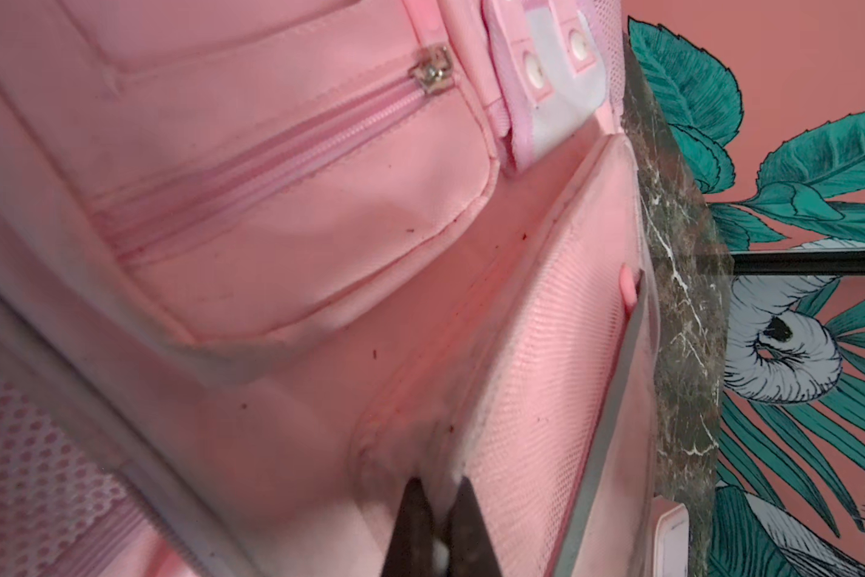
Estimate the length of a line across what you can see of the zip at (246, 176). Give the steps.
True size ≈ 10.0 cm
Opposite edges: (109, 245), (453, 75)
Apparent size = √((453 - 109)² + (245 - 75)²) = 384 px
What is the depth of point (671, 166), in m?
0.497
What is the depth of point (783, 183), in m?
0.583
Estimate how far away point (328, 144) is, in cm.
10.2
